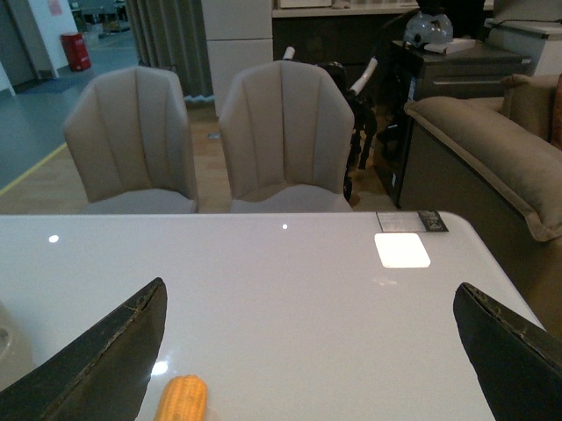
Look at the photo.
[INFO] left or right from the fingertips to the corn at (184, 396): left
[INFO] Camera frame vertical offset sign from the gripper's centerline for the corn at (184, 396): down
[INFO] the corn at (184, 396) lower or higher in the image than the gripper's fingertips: lower
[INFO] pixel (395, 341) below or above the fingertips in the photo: below
